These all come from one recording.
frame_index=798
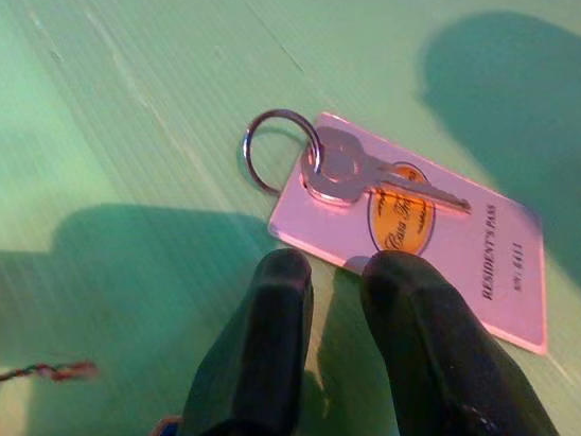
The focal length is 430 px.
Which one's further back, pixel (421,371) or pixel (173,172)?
Pixel (173,172).
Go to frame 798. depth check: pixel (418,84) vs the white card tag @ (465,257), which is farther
Pixel (418,84).
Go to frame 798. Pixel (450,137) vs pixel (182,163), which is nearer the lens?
Pixel (182,163).
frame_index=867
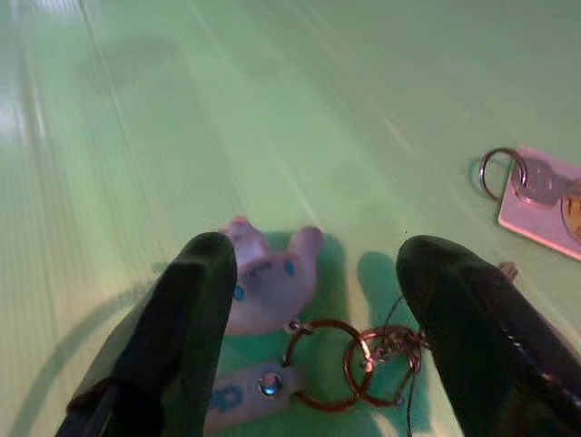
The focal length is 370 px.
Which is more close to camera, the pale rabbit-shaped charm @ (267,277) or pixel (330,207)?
The pale rabbit-shaped charm @ (267,277).
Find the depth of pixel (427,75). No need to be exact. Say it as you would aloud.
One hundred ninety-eight millimetres.
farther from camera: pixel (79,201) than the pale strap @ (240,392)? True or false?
True.
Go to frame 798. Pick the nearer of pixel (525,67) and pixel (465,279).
Pixel (465,279).
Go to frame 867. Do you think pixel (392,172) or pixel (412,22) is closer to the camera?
Pixel (392,172).
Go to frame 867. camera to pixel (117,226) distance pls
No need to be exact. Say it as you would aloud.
One hundred forty-five millimetres.
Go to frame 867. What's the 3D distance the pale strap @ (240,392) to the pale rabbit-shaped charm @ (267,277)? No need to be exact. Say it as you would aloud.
Thirty-three millimetres.
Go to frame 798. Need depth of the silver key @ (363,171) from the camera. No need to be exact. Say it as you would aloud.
One hundred twenty-four millimetres.
